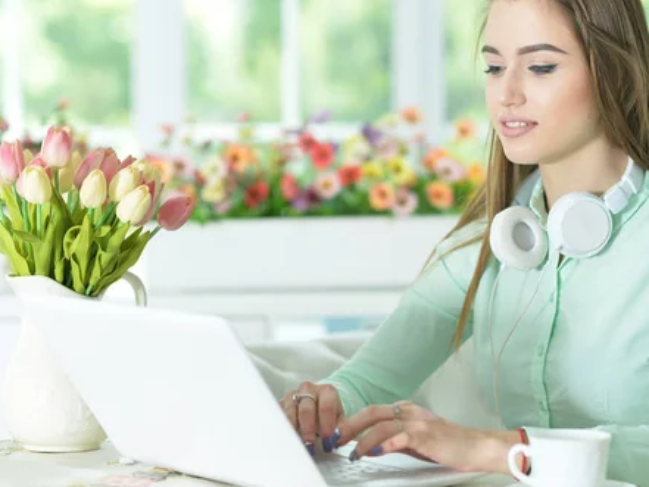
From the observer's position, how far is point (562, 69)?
2.73 m

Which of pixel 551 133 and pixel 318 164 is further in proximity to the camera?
pixel 318 164

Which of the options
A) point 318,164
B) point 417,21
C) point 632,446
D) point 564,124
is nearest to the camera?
point 632,446

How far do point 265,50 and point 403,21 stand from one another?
20.0 inches

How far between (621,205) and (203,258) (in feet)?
9.30

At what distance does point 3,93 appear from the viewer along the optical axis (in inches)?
306

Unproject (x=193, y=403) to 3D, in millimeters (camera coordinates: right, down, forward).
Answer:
(-123, 151, 2077)

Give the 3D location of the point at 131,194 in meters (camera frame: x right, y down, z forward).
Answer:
(-0.21, -0.05, 2.42)

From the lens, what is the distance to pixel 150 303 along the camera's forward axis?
540cm

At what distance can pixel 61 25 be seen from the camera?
7.88 m

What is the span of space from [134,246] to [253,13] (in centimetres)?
536

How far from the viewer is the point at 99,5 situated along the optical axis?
25.9ft

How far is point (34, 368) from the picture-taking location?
253cm

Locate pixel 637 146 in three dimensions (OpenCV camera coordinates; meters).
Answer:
(0.40, -0.12, 2.81)

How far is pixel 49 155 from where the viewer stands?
2459 millimetres

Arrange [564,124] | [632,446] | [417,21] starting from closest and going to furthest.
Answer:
[632,446] → [564,124] → [417,21]

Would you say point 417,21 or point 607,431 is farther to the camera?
point 417,21

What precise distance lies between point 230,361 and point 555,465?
0.33m

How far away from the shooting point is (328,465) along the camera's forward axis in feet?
7.70

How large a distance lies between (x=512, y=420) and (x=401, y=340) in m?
0.19

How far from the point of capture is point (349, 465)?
2340 millimetres

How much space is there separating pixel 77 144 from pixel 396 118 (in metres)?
1.00
